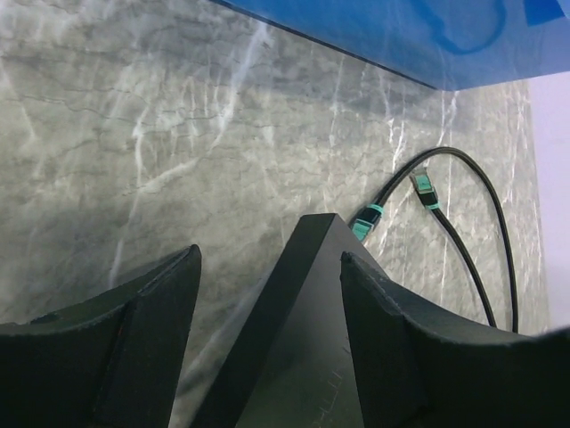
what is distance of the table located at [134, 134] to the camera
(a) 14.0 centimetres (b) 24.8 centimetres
a
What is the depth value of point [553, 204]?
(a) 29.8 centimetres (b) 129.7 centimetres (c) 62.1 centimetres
c
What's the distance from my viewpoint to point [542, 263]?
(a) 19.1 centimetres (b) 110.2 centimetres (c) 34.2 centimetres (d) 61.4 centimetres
d
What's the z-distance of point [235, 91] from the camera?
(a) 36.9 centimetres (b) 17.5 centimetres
b
